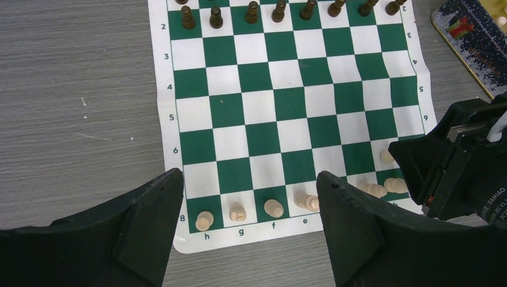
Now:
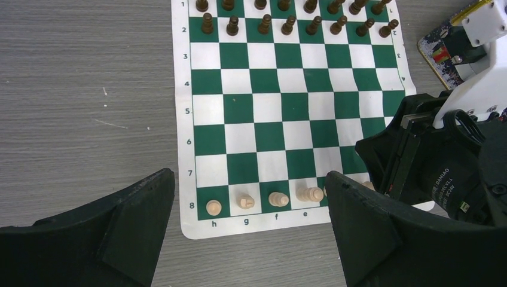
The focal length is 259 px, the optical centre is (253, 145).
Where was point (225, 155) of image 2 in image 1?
[214, 162]
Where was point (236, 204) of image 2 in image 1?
[229, 214]
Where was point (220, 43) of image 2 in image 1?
[204, 39]
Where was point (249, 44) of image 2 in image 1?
[235, 37]
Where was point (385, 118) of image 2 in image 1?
[394, 109]
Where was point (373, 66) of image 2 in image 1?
[379, 50]
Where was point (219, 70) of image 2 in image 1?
[204, 69]
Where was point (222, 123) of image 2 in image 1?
[210, 128]
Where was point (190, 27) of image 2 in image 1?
[170, 23]
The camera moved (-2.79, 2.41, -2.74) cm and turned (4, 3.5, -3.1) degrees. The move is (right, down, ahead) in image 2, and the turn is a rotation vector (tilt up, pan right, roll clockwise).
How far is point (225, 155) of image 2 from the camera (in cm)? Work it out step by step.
Match in image 1: (214, 162)
Lens distortion: small
Corrected for the turn = (214, 162) rotated by (-4, -3.5, 3.1) degrees = (196, 178)
Shift in x = 196 - 225 = -29 px
Pixels from centre = 196 - 253 = -57 px
Depth = (focal length * move right - pixels from centre * move ahead) / shift = (259 * (-2.79) - (-57) * (-2.74)) / (-29) = (-722.61 - 156.18) / (-29) = -878.79 / (-29) = 30.3 cm
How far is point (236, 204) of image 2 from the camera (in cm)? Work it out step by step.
Match in image 1: (229, 214)
Lens distortion: small
Corrected for the turn = (229, 214) rotated by (-4, -3.5, 3.1) degrees = (208, 233)
Shift in y = 233 - 204 = 29 px
Pixels from centre = 233 - 145 = 88 px
Depth = (focal length * move down - pixels from centre * move ahead) / shift = (259 * 2.41 - 88 * (-2.74)) / 29 = (624.19 - (-241.12)) / 29 = 865.31 / 29 = 29.8 cm
